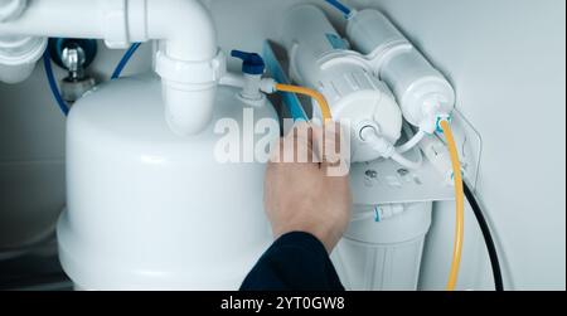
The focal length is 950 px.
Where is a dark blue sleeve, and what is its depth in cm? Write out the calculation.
Location: (294, 267)
Opposite edges: (250, 272), (332, 263)
Size in pixels = sqrt((332 - 250)^2 + (272 - 263)^2) = 82 px
True size ≈ 8.1 cm
Depth = focal length * true size / size in pixels = 950 * 8.1 / 82 = 93.8 cm
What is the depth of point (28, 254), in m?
1.369
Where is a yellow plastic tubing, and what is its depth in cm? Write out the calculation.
Location: (458, 207)
Opposite edges: (446, 121), (454, 290)
Size in pixels = sqrt((454 - 446)^2 + (290 - 121)^2) = 169 px
True size ≈ 18.6 cm
Depth = focal length * true size / size in pixels = 950 * 18.6 / 169 = 104.6 cm
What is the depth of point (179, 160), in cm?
104.3
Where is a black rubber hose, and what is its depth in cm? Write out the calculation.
Location: (486, 238)
Opposite edges: (466, 184), (503, 290)
Size in pixels = sqrt((503 - 466)^2 + (290 - 184)^2) = 112 px
True size ≈ 12.3 cm
Depth = focal length * true size / size in pixels = 950 * 12.3 / 112 = 104.3 cm
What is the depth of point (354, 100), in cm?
110.1
